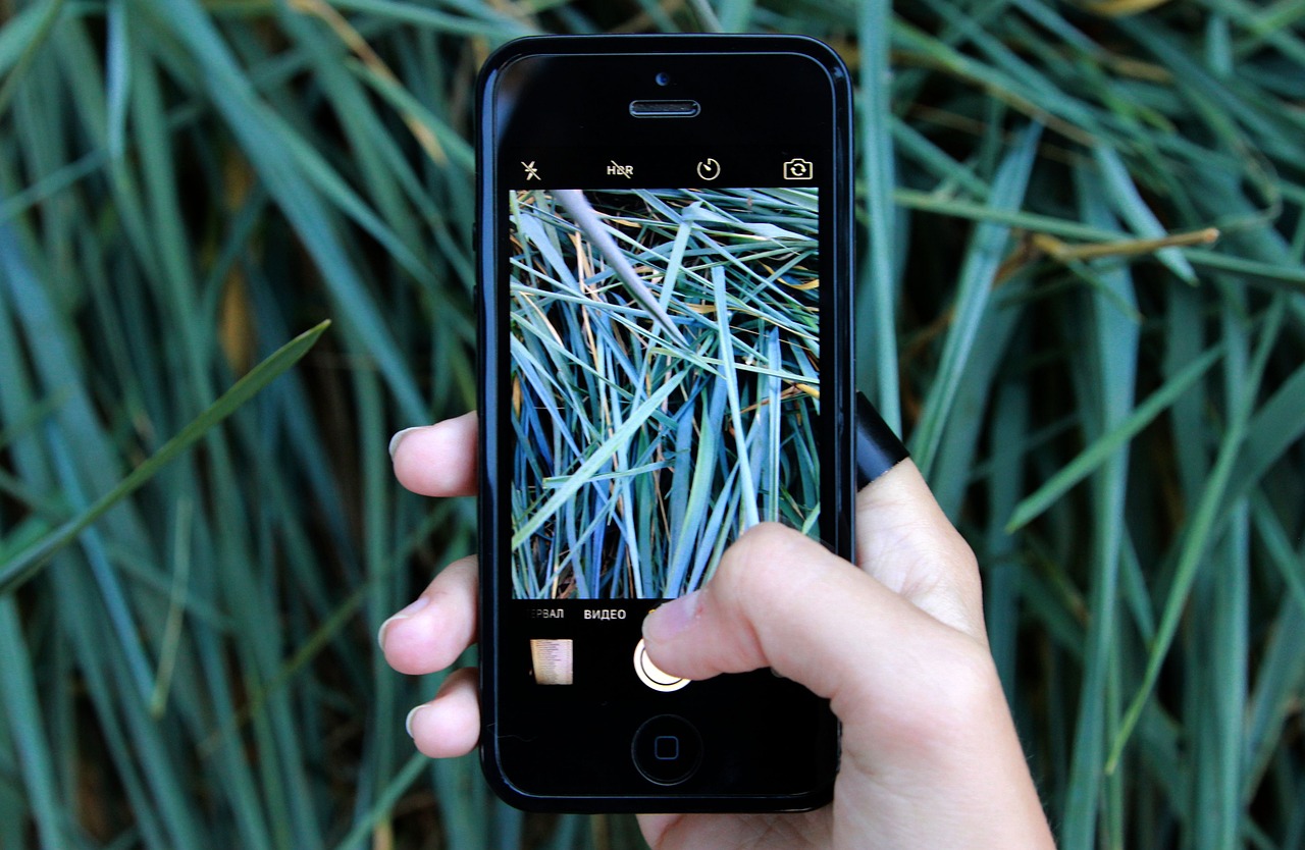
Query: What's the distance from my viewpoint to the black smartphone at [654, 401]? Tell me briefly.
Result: About 20.0 cm.
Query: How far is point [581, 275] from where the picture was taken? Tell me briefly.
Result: Estimated at 20.4 cm.
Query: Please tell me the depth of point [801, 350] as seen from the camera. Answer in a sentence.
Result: I'd estimate 20.4 cm.
